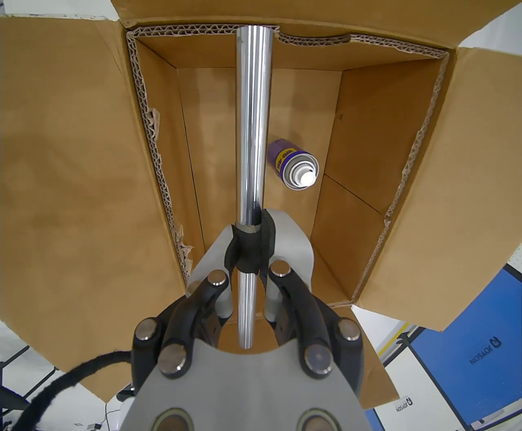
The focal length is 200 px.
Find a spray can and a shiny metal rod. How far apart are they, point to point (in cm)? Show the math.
Spray can: at (296, 166), depth ~ 22.2 cm
Shiny metal rod: at (253, 39), depth ~ 8.2 cm
Offset in the image plane ~ 5.3 cm
Depth offset = 22.2 - 8.2 = 14.0 cm
Distance = sqrt(offset in the image plane**2 + depth offset**2) = sqrt(5.3**2 + 14.0**2) = 15.0 cm
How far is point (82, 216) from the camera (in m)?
0.123
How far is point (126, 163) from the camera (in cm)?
13.3
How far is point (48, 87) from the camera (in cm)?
9.1
